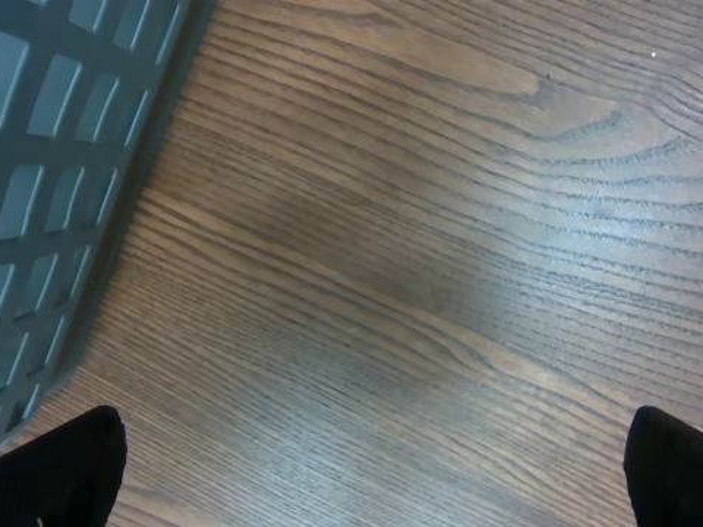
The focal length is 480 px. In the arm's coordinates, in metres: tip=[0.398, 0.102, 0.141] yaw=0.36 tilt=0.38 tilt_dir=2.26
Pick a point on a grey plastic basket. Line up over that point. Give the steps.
Grey plastic basket: pixel (38, 81)
Going straight down, the gripper lands at: (404, 304)
Gap right in the image ≈ -0.105 m
Gap up in the image ≈ 0.083 m
Image right, in the arm's axes = (cos(yaw), sin(yaw)) = (cos(0.36), sin(0.36)) = (0.936, 0.352)
Image up, in the arm's axes = (-sin(yaw), cos(yaw)) = (-0.352, 0.936)
Move = gap right × image right + gap up × image up = -0.105 × (0.936, 0.352) + 0.083 × (-0.352, 0.936) = (-0.127, 0.041) m
Target = tip + move = (0.398, 0.102) + (-0.127, 0.041) = (0.271, 0.143) m
Distance to move = √((-0.127)² + 0.041²) = 0.133 m
Lined up already (within 0.02 m)? 0.133 ≥ 0.02, so no
